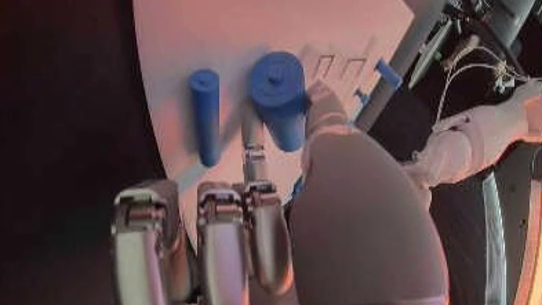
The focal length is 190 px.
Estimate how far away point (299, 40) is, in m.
0.120
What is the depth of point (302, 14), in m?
0.106
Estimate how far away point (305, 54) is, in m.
0.134
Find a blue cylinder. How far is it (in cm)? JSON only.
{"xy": [203, 84], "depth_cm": 7.5}
